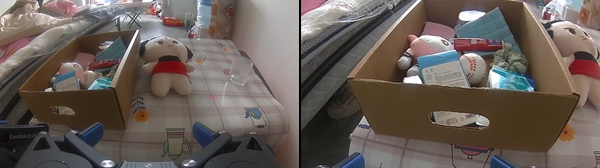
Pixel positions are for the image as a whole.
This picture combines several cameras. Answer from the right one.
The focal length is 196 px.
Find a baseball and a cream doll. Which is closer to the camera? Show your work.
Baseball: at (476, 66), depth: about 31.8 cm
Cream doll: at (580, 53), depth: about 27.6 cm
Depths: 27.6 < 31.8
Closer to the camera: cream doll
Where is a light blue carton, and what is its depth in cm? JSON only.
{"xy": [444, 69], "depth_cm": 29.9}
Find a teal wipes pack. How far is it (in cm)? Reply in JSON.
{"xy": [509, 80], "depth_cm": 28.2}
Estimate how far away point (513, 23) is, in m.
0.437
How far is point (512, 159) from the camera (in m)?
0.248
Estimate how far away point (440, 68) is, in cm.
29.9
